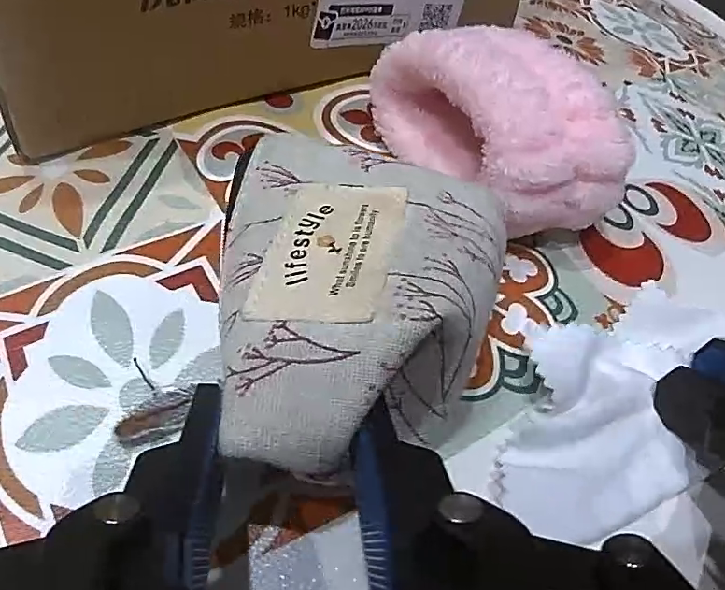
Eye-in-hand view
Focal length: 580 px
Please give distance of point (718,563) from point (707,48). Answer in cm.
36.2

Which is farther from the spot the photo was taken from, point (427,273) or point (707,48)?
point (707,48)

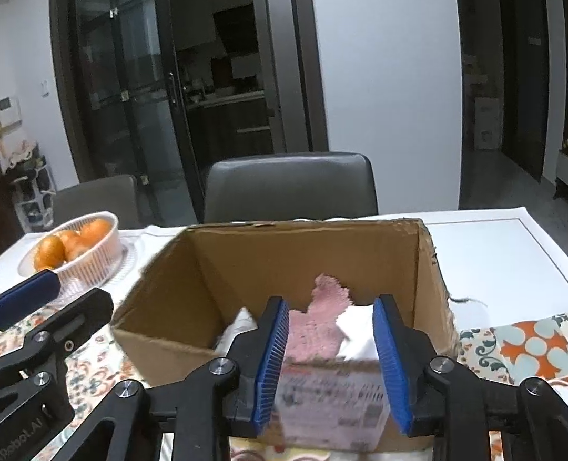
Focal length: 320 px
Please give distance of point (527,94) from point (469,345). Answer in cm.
298.2

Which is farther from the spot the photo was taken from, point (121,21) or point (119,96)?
point (119,96)

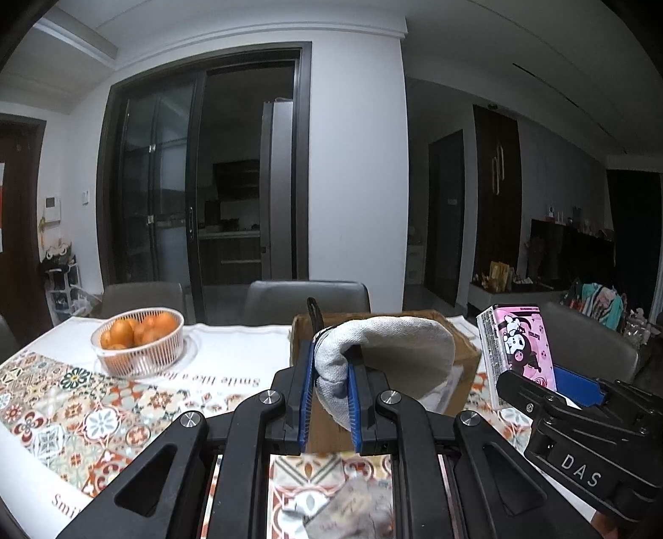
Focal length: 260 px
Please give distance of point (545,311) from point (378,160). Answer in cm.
119.5

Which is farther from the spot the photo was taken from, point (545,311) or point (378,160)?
point (378,160)

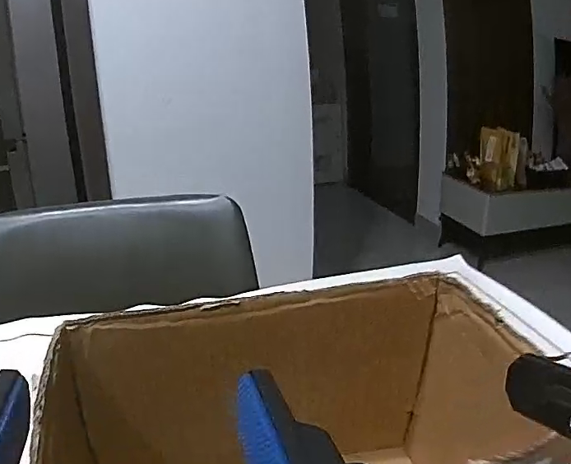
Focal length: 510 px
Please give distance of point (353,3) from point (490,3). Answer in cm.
113.2

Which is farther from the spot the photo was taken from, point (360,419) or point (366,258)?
point (366,258)

